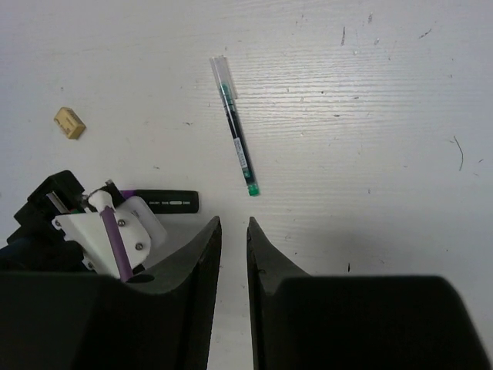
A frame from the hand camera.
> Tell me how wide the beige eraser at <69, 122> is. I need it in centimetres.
approximately 2.6 cm
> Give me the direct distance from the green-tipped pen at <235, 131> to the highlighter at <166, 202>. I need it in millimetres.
approximately 106 mm
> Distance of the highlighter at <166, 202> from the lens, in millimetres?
approximately 322 mm
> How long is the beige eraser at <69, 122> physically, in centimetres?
approximately 3.7 cm
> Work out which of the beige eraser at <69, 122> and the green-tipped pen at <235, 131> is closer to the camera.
the green-tipped pen
